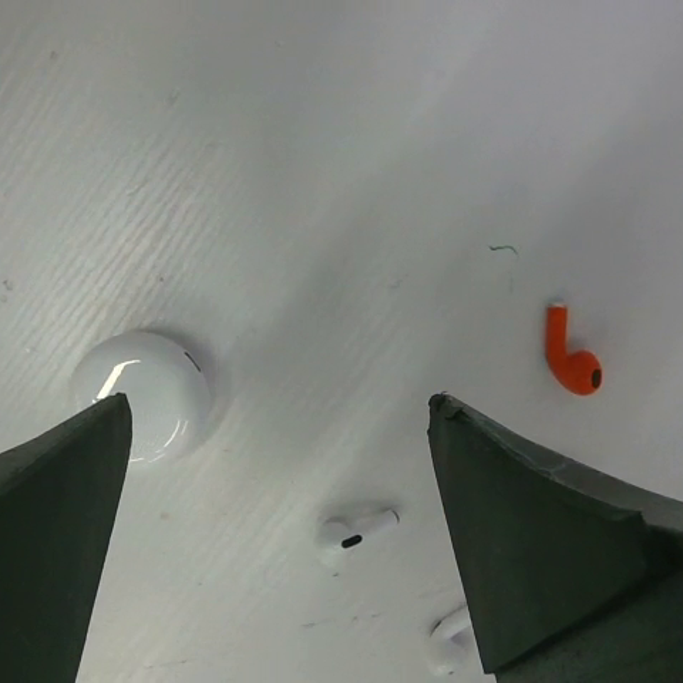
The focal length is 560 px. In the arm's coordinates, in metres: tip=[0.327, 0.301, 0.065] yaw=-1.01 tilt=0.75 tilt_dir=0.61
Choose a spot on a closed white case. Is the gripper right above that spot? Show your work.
Closed white case: pixel (145, 392)
Spot straight below the gripper: (287, 369)
Gap right in the image ≈ -0.047 m
Gap up in the image ≈ -0.005 m
Image right, in the arm's axes = (cos(yaw), sin(yaw)) = (cos(-1.01), sin(-1.01)) = (0.532, -0.847)
Image up, in the arm's axes = (-sin(yaw), cos(yaw)) = (0.847, 0.532)
Move = gap right × image right + gap up × image up = -0.047 × (0.532, -0.847) + (-0.005) × (0.847, 0.532) = (-0.029, 0.037) m
Target = tip + move = (0.327, 0.301) + (-0.029, 0.037) = (0.298, 0.338) m
Distance to move = √((-0.029)² + 0.037²) = 0.047 m
Lined up (within 0.02 m)? 0.047 ≥ 0.02, so no
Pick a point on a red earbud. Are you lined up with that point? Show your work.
Red earbud: pixel (569, 359)
Spot straight below the gripper: (287, 369)
Gap right in the image ≈ 0.097 m
Gap up in the image ≈ 0.006 m
Image right, in the arm's axes = (cos(yaw), sin(yaw)) = (cos(-1.01), sin(-1.01)) = (0.532, -0.847)
Image up, in the arm's axes = (-sin(yaw), cos(yaw)) = (0.847, 0.532)
Move = gap right × image right + gap up × image up = 0.097 × (0.532, -0.847) + 0.006 × (0.847, 0.532) = (0.057, -0.079) m
Target = tip + move = (0.327, 0.301) + (0.057, -0.079) = (0.384, 0.222) m
Distance to move = √(0.057² + (-0.079)²) = 0.097 m
Lined up (within 0.02 m)? 0.097 ≥ 0.02, so no
